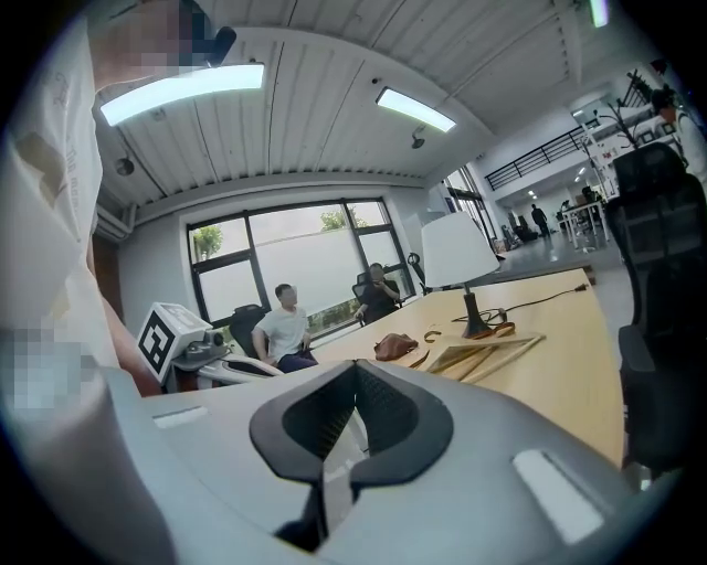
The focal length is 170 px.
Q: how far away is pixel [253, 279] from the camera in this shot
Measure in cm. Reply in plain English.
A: In this image, the depth of pixel [253, 279] is roughly 214 cm.
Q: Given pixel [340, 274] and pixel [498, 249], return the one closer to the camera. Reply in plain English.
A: Of pixel [340, 274] and pixel [498, 249], the one in front from the camera's view is pixel [340, 274].
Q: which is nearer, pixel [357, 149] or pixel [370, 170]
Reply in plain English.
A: Of pixel [357, 149] and pixel [370, 170], the one in front from the camera's view is pixel [357, 149].
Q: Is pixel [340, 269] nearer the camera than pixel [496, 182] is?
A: Yep
